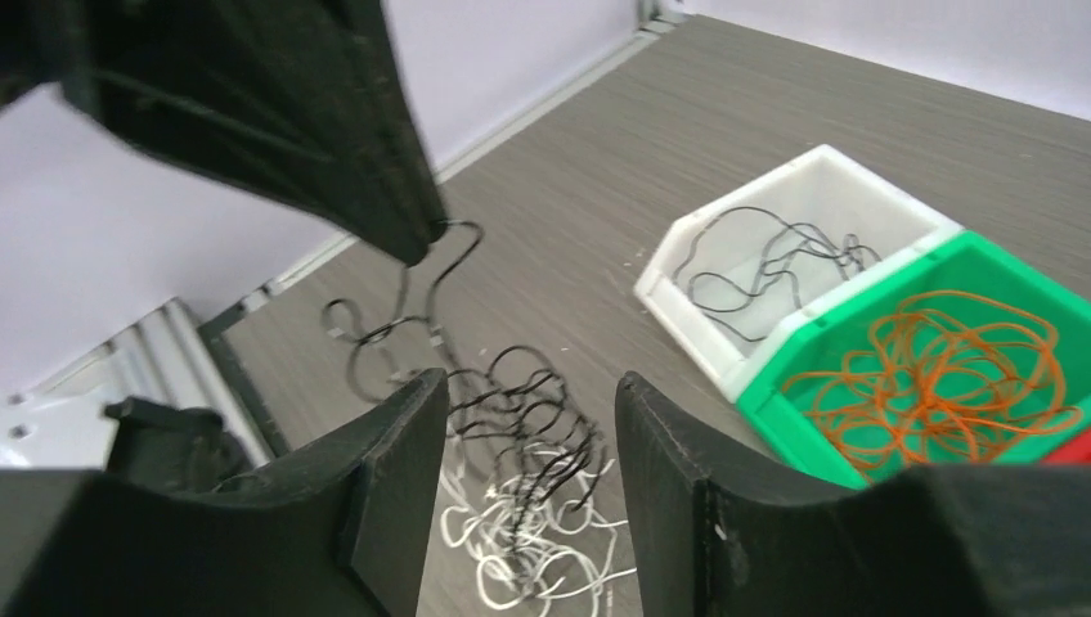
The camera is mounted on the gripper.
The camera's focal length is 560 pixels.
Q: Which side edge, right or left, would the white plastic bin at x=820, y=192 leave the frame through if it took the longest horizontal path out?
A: left
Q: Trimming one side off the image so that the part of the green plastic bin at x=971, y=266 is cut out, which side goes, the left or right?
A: right
